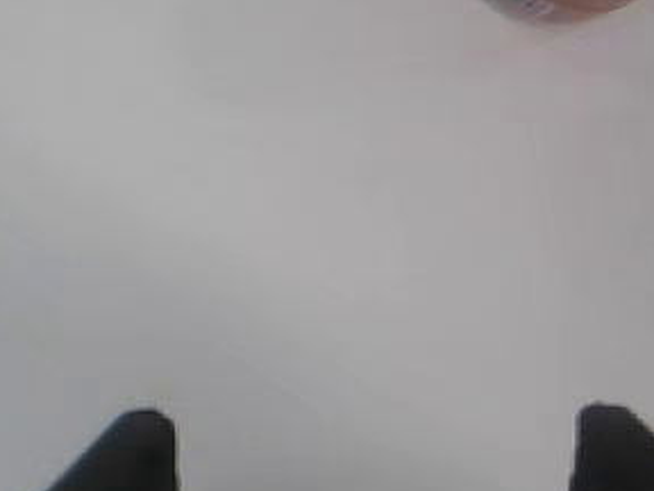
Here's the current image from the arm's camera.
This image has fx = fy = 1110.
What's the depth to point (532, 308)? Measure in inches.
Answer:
Depth: 12.0 inches.
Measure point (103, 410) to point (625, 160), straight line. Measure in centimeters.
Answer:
Somewhere around 15.6 centimeters.
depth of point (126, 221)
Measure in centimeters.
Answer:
28.7 centimeters from the camera.
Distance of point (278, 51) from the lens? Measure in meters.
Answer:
The depth is 0.294 meters.
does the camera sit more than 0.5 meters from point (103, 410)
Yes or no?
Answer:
No
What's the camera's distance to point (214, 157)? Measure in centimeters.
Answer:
The camera is 29.1 centimeters from point (214, 157).
